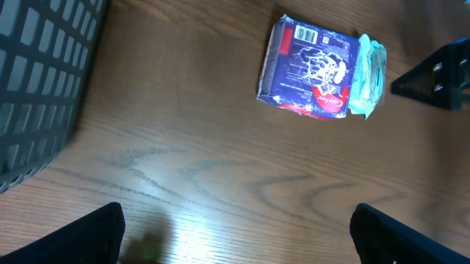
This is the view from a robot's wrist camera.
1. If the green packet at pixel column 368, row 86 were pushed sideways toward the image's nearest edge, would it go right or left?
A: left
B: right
B: right
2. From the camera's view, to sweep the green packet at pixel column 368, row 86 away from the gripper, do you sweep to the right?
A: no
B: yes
B: yes
